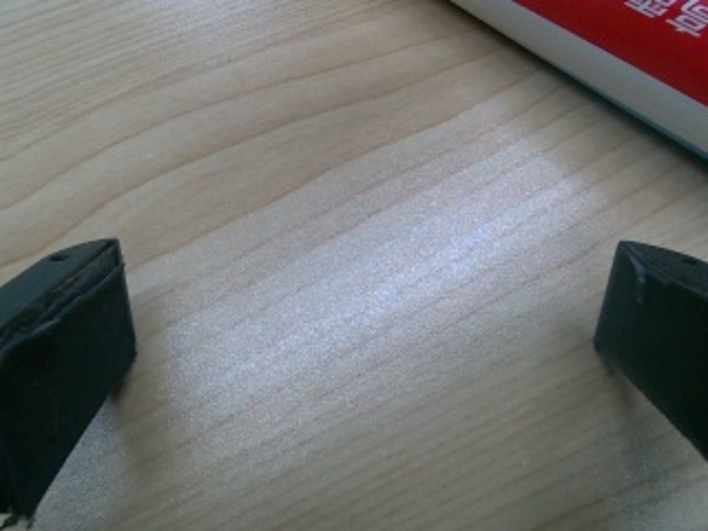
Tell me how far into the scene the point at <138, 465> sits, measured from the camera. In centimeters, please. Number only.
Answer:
8.9
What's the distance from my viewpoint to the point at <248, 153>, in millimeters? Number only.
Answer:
116
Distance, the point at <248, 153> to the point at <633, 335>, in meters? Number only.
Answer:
0.089
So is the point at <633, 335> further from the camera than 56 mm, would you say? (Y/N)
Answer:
Y
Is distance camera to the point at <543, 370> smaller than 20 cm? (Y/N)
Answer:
Y
